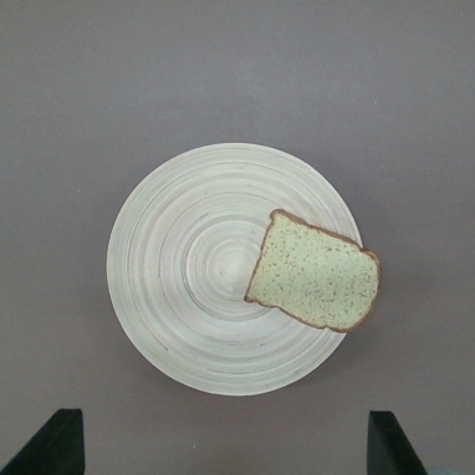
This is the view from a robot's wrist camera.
1. Keeping the camera still, which direction would the bread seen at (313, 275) have to move to be centred left-to-right in the image? Pick left or right.
A: right
B: left
B
2. Using the plate seen at (189, 226) as the anchor, say whether the bread is right or left of it in the image.
A: right
B: left
A
3. Is the bread thinner than 30 centimetres in width?
A: No
B: Yes
B
